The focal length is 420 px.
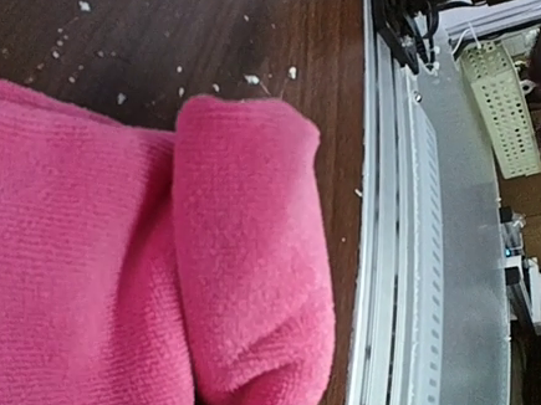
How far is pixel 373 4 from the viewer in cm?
30.4

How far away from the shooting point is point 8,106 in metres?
0.068

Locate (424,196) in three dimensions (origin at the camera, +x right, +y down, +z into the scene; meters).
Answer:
(0.111, -0.004, 0.288)

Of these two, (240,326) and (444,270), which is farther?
(444,270)

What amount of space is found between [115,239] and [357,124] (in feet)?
0.564

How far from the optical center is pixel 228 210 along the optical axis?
0.083 meters

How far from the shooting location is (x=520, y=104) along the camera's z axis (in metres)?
0.604

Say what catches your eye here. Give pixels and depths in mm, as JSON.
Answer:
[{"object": "small roll", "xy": [254, 265], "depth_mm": 82}]

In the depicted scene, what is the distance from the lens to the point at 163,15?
12.3cm

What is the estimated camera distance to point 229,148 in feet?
0.282

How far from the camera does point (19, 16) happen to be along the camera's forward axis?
0.272 feet

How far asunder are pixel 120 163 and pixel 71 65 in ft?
0.110

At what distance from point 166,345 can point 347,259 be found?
0.122 meters

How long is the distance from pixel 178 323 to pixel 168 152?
3.8cm

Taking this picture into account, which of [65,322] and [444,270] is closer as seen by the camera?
[65,322]

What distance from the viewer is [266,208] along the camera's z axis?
3.30 inches

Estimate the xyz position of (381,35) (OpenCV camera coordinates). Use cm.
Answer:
(8.7, -13.1, 30.4)

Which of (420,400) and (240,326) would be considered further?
(420,400)
